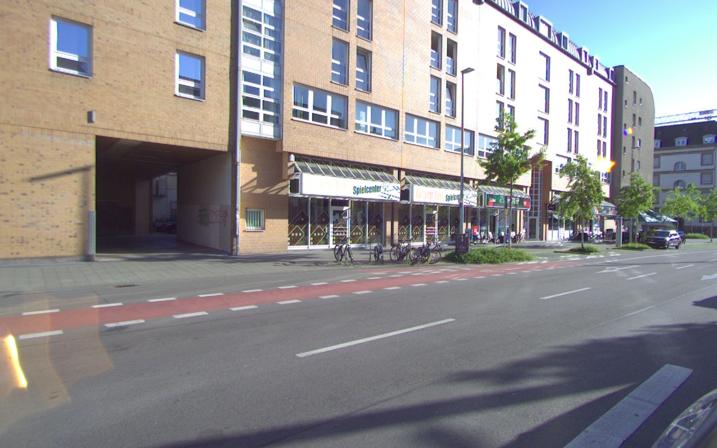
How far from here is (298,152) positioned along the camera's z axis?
19.9 m

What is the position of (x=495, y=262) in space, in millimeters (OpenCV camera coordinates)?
(6066, 1665, 17648)

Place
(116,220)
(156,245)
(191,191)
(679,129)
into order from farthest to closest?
(679,129) > (116,220) > (191,191) > (156,245)

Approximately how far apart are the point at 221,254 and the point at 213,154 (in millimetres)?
5001

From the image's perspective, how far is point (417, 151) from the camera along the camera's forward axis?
24.8m

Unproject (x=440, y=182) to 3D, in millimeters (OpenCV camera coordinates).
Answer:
(5524, -2686, 26878)

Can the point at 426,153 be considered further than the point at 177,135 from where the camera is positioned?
Yes

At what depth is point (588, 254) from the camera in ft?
78.9

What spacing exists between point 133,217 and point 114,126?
1701cm

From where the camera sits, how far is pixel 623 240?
3372cm

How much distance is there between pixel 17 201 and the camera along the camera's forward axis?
42.2ft

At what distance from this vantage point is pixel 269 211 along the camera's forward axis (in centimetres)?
1926

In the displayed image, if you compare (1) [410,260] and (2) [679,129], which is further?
(2) [679,129]

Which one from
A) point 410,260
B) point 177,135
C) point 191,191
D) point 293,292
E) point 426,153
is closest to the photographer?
point 293,292

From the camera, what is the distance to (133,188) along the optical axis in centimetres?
2939

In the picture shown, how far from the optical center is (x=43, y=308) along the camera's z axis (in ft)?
23.9

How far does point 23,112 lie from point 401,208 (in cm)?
1853

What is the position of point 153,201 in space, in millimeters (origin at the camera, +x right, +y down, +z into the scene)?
(-18382, -1916, 36105)

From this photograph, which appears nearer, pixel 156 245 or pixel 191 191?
pixel 156 245

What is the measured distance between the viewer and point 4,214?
12.7 meters

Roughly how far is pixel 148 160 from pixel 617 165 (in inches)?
1922

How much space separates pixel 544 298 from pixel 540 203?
31.4 meters

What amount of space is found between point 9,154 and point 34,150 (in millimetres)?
658
